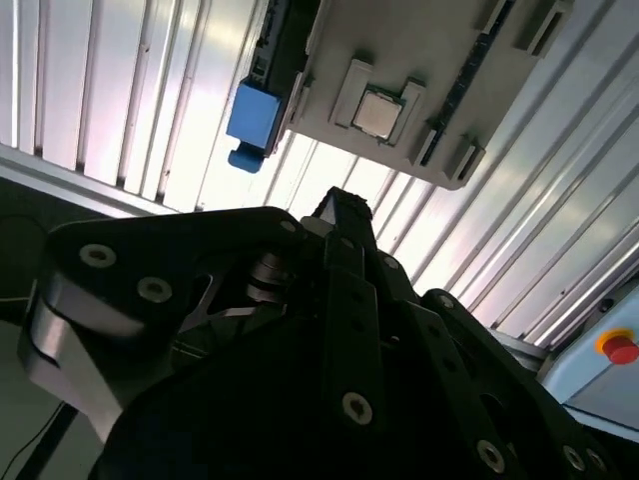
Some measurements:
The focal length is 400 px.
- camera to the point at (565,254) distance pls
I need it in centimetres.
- Estimated at 40.7 cm.
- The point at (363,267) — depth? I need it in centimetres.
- That's 12.0 cm.
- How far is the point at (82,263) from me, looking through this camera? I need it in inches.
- That's 2.9 in.
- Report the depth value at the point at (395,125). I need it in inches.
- About 13.0 in.
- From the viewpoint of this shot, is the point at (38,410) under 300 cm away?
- Yes.
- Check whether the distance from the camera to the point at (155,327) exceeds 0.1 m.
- No.
